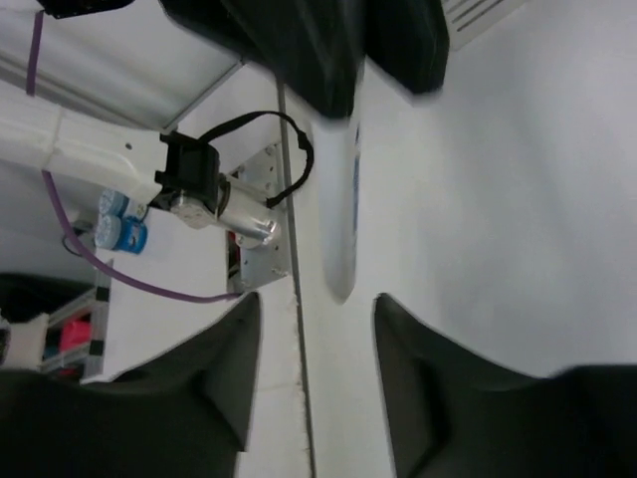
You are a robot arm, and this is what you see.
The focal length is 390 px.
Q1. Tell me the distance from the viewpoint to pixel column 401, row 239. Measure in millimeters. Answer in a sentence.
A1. In camera coordinates, pixel column 401, row 239 has a depth of 393 millimeters.

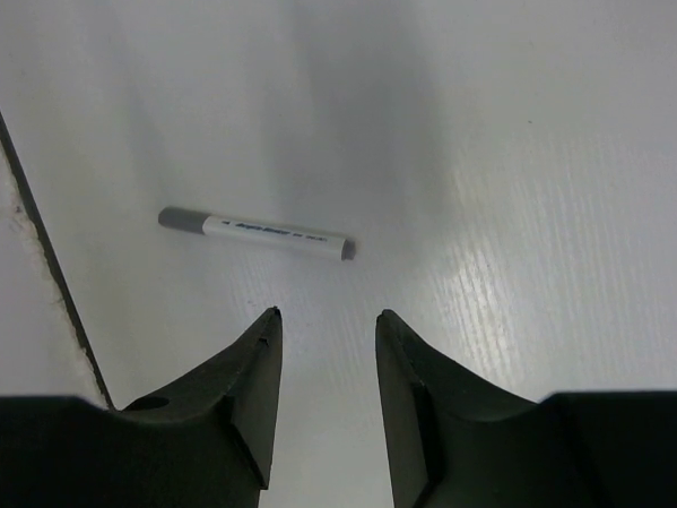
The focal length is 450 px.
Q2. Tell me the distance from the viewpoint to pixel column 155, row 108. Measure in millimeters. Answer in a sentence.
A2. In camera coordinates, pixel column 155, row 108 has a depth of 266 millimeters.

